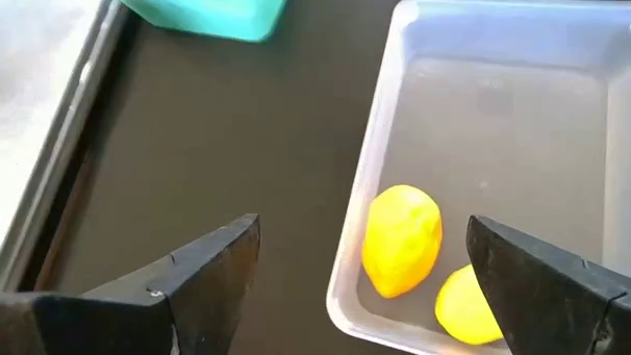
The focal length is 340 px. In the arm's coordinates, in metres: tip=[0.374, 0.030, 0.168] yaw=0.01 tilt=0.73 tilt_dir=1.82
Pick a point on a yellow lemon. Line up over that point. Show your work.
Yellow lemon: pixel (403, 229)
Spot straight below the gripper: (391, 262)
Error right in the image: about 0.009 m
Error up in the image: about 0.021 m
Image right, in the arm's axes = (cos(yaw), sin(yaw)) = (cos(0.01), sin(0.01)) = (1.000, 0.010)
Image up, in the arm's axes = (-sin(yaw), cos(yaw)) = (-0.010, 1.000)
Move = error right * image right + error up * image up = 0.009 * (1.000, 0.010) + 0.021 * (-0.010, 1.000) = (0.009, 0.021) m
Target = tip + move = (0.374, 0.030) + (0.009, 0.021) = (0.383, 0.051) m
Distance to move = sqrt(0.009^2 + 0.021^2) = 0.023 m
Already lined up (within 0.02 m)? 0.023 >= 0.02, so no
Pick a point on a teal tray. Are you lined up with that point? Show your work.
Teal tray: pixel (230, 9)
Spot straight below the gripper: (391, 262)
Error right in the image: about -0.135 m
Error up in the image: about 0.232 m
Image right, in the arm's axes = (cos(yaw), sin(yaw)) = (cos(0.01), sin(0.01)) = (1.000, 0.010)
Image up, in the arm's axes = (-sin(yaw), cos(yaw)) = (-0.010, 1.000)
Move = error right * image right + error up * image up = -0.135 * (1.000, 0.010) + 0.232 * (-0.010, 1.000) = (-0.137, 0.231) m
Target = tip + move = (0.374, 0.030) + (-0.137, 0.231) = (0.237, 0.261) m
Distance to move = sqrt((-0.137)^2 + 0.231^2) = 0.269 m
Lined up (within 0.02 m)? 0.269 >= 0.02, so no
